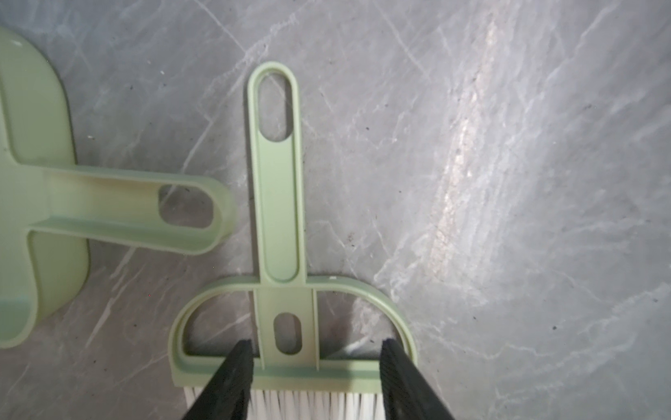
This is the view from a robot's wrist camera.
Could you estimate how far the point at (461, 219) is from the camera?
11.2 centimetres.

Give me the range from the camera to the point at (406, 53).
9.7 centimetres.

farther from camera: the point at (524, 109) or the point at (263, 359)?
The point at (263, 359).

